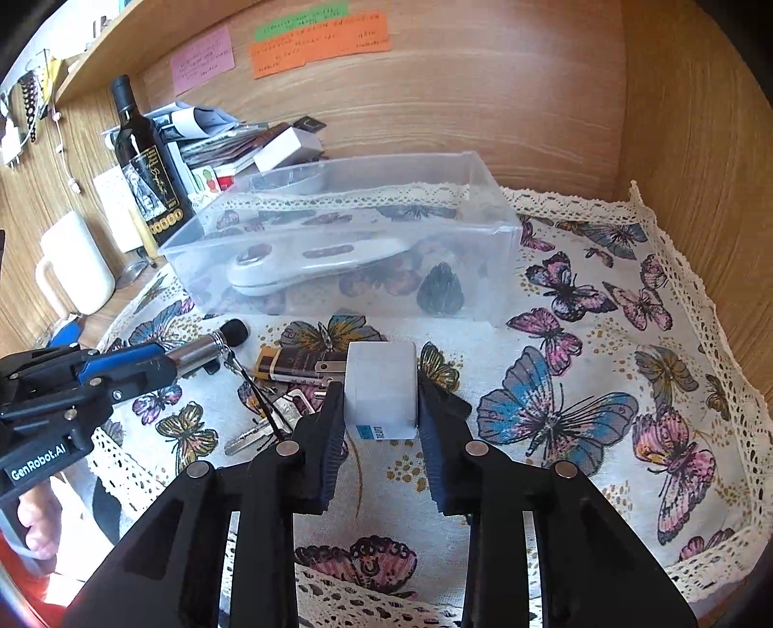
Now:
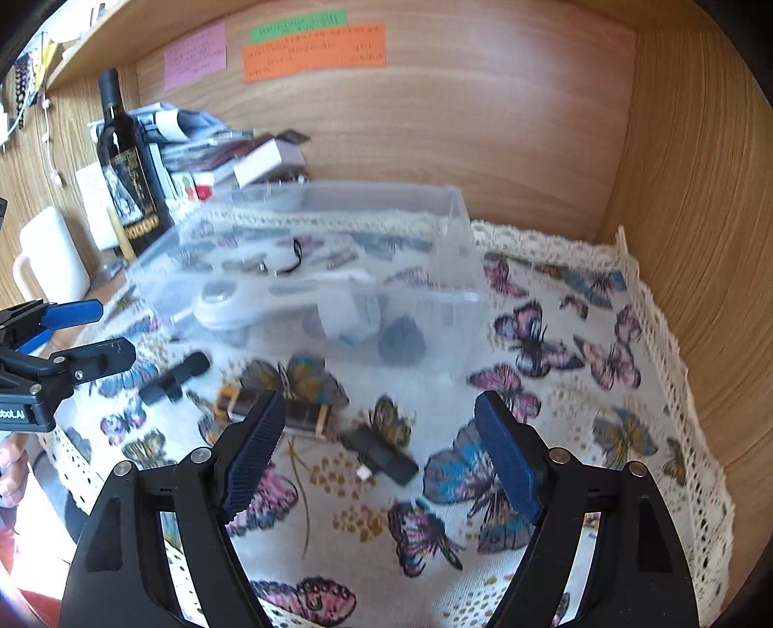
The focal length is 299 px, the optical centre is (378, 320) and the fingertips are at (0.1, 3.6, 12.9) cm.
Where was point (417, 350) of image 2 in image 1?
[455, 300]
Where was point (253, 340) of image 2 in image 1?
[291, 305]
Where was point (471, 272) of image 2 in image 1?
[502, 213]
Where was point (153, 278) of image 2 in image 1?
[184, 249]
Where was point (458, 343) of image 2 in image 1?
[495, 289]
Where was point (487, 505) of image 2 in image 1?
[544, 442]
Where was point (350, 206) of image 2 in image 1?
[372, 181]
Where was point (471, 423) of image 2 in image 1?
[518, 364]
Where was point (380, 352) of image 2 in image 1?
[420, 304]
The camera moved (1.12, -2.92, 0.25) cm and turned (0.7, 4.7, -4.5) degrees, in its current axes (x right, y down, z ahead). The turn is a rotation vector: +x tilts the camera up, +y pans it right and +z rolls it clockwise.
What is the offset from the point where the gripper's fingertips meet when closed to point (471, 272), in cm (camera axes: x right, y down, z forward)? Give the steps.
In image 1: (502, 213)
Lens distortion: too large to triangulate
Depth by eye ≈ 15.8 cm
Right of the camera ≈ 5.1 cm
Down from the camera ≈ -2.7 cm
Offset = (right, down, depth) - fingertips = (5.1, -2.7, 15.8) - (0.1, 3.6, 12.9) = (5.0, -6.3, 2.9) cm
If I closed now, would that point be between the fingertips? no
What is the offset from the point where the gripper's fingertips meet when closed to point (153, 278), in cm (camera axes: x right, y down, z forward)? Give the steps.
In image 1: (184, 249)
Lens distortion: too large to triangulate
Depth by eye ≈ 16.4 cm
Right of the camera ≈ -15.7 cm
Down from the camera ≈ -2.9 cm
Offset = (right, down, depth) - fingertips = (-15.7, -2.9, 16.4) - (0.1, 3.6, 12.9) = (-15.8, -6.5, 3.5) cm
If I closed now, would that point be between the fingertips? no
